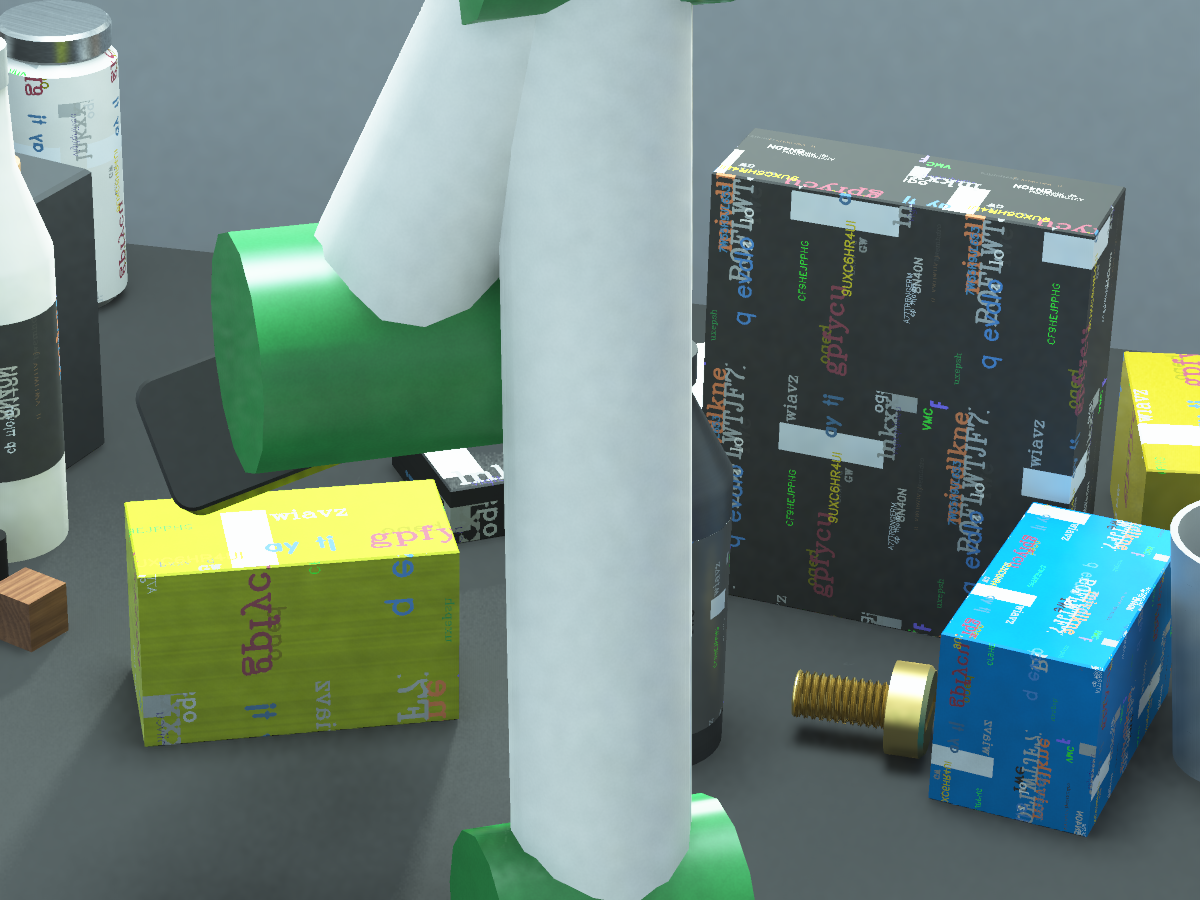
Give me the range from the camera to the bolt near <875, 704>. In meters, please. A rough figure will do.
It's roughly 1.4 m from the lens.

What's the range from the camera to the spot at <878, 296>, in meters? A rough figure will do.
Looks like 1.4 m.

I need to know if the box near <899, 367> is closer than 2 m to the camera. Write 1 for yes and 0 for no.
1

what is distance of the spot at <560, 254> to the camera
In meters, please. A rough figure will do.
The depth is 1.0 m.

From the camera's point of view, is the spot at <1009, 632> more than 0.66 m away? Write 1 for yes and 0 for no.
1

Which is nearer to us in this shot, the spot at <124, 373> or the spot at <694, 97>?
Pretty sure it's the spot at <124, 373>.

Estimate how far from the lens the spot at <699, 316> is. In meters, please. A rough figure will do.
It's roughly 1.8 m from the lens.

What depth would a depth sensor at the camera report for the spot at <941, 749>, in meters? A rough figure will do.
Somewhere near 1.4 m.

